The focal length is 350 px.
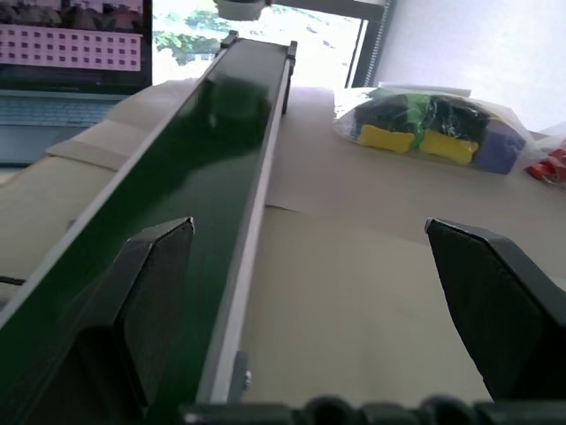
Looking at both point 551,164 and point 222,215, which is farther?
point 551,164

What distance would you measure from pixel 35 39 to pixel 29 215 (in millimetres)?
549

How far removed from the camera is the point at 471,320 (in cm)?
8.0

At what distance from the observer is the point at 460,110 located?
434 millimetres

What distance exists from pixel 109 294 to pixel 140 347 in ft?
0.037

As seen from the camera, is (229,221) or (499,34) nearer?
(229,221)

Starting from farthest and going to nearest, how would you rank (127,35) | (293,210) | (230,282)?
1. (127,35)
2. (293,210)
3. (230,282)

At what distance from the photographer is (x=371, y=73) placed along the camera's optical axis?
2.540ft

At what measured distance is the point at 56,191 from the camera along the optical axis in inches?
11.68

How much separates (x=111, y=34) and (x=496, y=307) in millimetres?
785

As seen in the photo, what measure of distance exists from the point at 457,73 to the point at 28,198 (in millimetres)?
780

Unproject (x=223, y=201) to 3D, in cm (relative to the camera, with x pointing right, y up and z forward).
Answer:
(-3.4, 0.7, 20.1)

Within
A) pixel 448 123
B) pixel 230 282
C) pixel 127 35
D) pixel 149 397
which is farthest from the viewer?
pixel 127 35

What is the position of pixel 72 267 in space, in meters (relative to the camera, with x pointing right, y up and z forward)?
(-0.092, -0.024, 0.152)

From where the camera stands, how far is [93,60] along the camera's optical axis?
0.660 metres

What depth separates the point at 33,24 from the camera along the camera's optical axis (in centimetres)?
62.6

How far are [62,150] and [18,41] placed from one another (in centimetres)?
45.7

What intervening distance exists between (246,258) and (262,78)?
0.294m

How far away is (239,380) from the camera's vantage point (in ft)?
0.416

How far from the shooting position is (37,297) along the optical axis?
0.452 ft

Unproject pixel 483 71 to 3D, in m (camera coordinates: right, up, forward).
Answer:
(0.415, 0.295, 0.710)

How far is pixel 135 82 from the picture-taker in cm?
68.5
